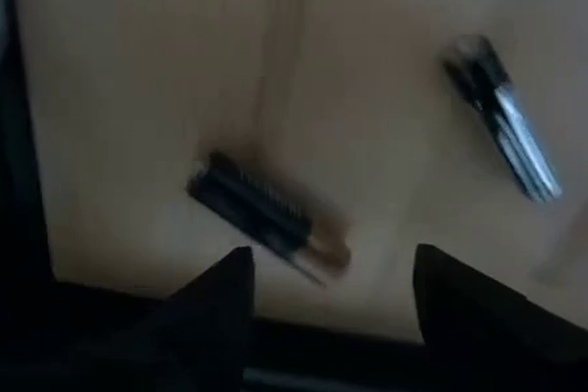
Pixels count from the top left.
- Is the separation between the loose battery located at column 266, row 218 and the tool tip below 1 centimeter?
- no
